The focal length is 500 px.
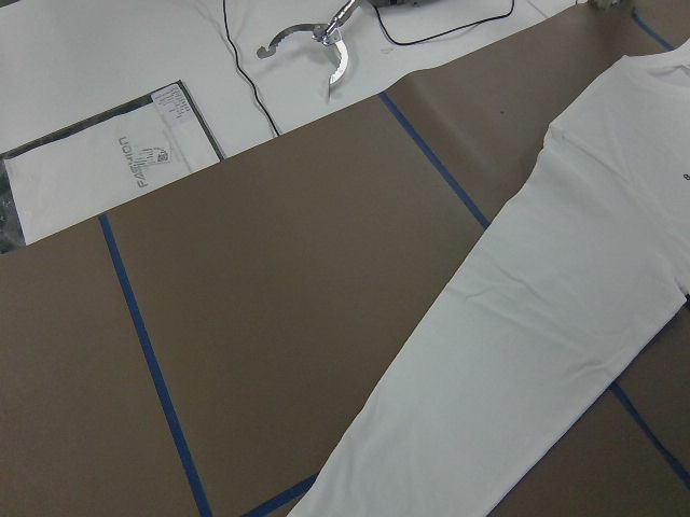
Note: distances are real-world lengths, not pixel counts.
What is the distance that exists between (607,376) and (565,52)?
468 mm

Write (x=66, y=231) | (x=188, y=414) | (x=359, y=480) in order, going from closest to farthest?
(x=359, y=480), (x=188, y=414), (x=66, y=231)

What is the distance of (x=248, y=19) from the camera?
93.9 cm

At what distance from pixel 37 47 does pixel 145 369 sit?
0.74 m

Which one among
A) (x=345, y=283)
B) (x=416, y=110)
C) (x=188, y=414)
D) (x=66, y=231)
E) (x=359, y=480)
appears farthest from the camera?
(x=416, y=110)

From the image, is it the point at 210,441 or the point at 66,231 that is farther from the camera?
the point at 66,231

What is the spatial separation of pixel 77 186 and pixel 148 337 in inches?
14.54

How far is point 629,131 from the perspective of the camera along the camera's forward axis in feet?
2.10

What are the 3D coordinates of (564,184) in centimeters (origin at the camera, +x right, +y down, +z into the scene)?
(26.5, -9.3, 60.7)

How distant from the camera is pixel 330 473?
0.47m

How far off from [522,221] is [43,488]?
572 millimetres

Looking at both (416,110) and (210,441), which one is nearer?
(210,441)

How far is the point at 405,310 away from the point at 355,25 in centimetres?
61.7

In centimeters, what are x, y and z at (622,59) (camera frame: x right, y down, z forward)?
(38.6, -28.2, 69.7)

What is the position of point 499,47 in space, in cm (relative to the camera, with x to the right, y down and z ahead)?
(22.2, -30.9, 72.3)

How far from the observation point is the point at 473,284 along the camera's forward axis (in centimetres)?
55.3

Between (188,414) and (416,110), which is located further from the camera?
(416,110)

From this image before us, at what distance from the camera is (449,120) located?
2.180 feet

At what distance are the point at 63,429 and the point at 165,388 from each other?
10.6cm

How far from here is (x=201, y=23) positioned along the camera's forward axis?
0.94 metres

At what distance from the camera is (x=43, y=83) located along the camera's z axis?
0.89 metres

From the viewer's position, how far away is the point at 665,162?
0.61 meters

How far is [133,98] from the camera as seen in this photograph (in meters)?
0.86
